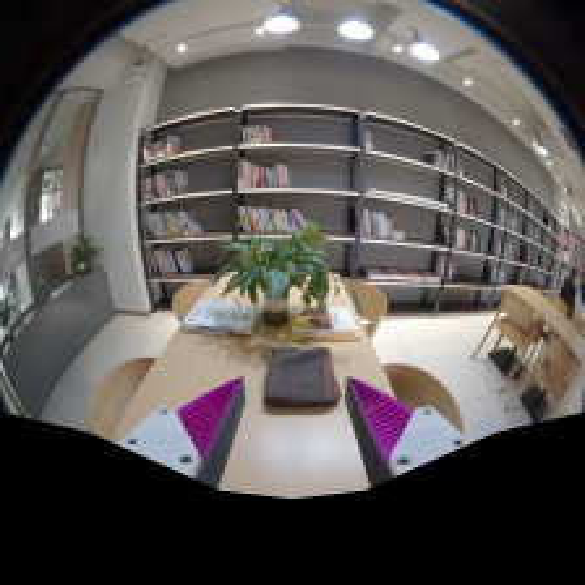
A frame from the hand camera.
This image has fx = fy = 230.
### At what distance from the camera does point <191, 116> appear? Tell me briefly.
From where the picture was taken, point <191, 116> is about 143.4 cm away.

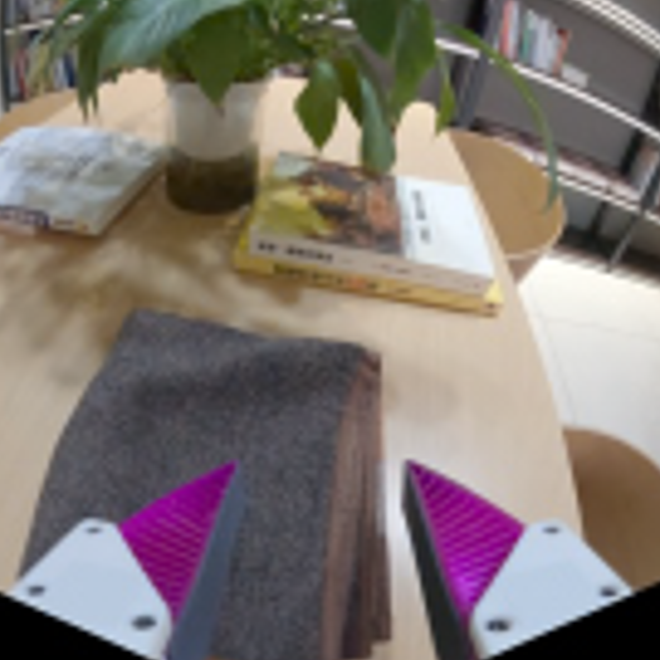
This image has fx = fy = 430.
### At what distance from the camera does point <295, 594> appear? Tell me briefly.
From where the picture was taken, point <295, 594> is about 16.8 cm away.

